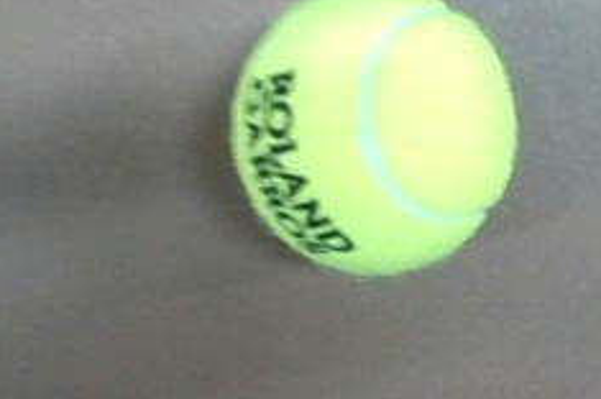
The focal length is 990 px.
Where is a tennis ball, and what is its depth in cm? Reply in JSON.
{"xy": [372, 103], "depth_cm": 20.9}
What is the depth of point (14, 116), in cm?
26.5
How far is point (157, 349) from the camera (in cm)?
28.0
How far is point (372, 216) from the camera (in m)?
0.217
